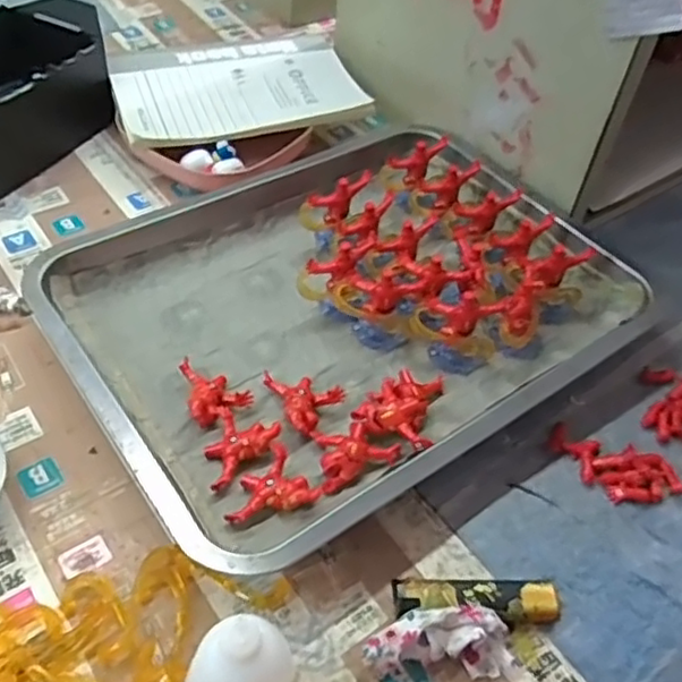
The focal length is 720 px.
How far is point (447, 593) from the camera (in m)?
0.343
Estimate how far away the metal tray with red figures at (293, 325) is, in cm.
45.7
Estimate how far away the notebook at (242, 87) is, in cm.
59.4
